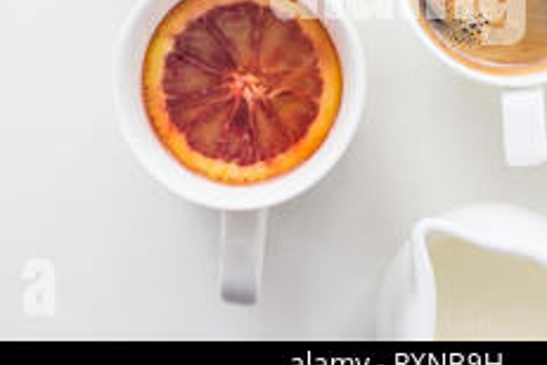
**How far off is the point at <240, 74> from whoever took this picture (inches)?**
20.7 inches

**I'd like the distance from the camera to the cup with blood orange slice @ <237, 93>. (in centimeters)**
52.4 centimeters

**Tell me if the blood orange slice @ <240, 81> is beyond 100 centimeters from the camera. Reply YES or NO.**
NO

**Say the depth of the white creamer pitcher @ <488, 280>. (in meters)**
0.524 meters

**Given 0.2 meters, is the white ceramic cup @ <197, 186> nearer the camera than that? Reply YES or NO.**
NO

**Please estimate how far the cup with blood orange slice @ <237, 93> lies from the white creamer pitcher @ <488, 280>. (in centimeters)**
10.2 centimeters

